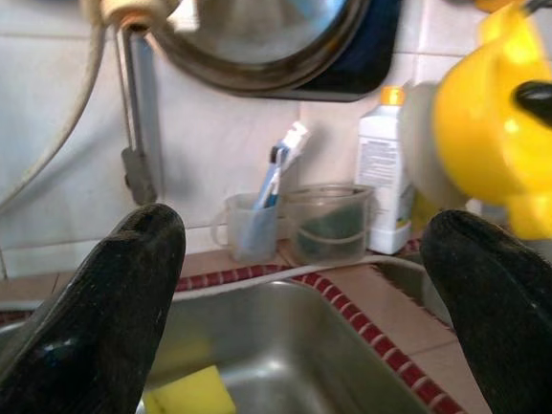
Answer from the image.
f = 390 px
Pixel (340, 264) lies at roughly 49.4 cm from the camera.
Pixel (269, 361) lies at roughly 51.6 cm from the camera.
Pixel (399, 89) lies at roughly 50.6 cm from the camera.
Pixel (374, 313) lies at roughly 42.0 cm from the camera.
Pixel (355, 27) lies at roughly 45.8 cm from the camera.
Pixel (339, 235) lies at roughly 47.3 cm from the camera.
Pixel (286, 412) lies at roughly 47.1 cm from the camera.
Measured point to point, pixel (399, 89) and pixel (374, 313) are 29.1 cm apart.
